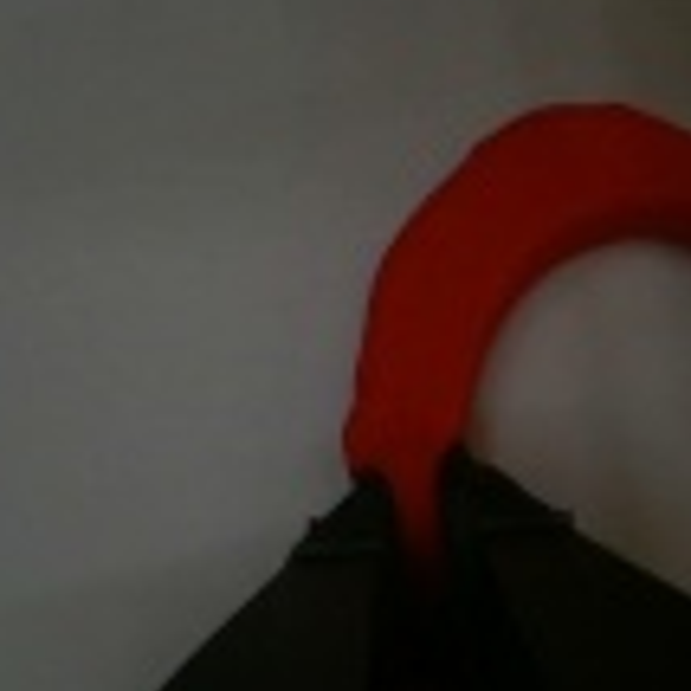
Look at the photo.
Camera-wise, the spot at pixel column 584, row 209 or the spot at pixel column 54, row 100, which is closer? -> spot at pixel column 584, row 209
How far is the spot at pixel column 216, row 558 to the spot at pixel column 29, row 623? [centimetres] -> 2.9
the spot at pixel column 151, row 274 further than 30cm from cam -> no
Give me the depth of the spot at pixel column 216, row 558. [centimetres] -> 15.1
If I'm looking through this camera, how far away is the spot at pixel column 222, row 435? [centimetres] -> 15.4
Can you tell how far the spot at pixel column 287, row 539 is from the camera? [centimetres] -> 14.9
depth of the spot at pixel column 29, row 623
[centimetres] -> 15.3
